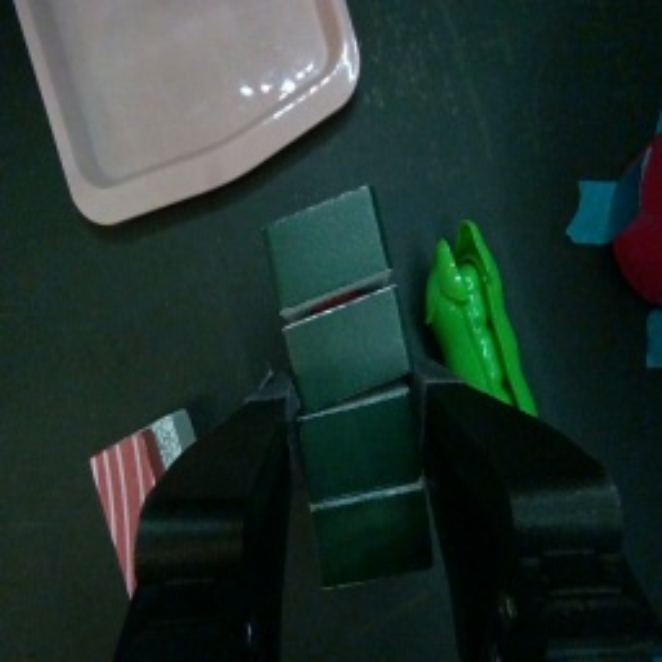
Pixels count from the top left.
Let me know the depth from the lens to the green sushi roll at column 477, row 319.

Around 18 cm.

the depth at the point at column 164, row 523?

Close to 7 cm.

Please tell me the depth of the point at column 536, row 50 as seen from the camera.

About 21 cm from the camera.

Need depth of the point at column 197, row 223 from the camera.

That's 20 cm.

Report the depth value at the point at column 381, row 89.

Its depth is about 21 cm.

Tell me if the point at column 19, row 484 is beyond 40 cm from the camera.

No.

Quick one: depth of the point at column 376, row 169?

It's about 20 cm away.

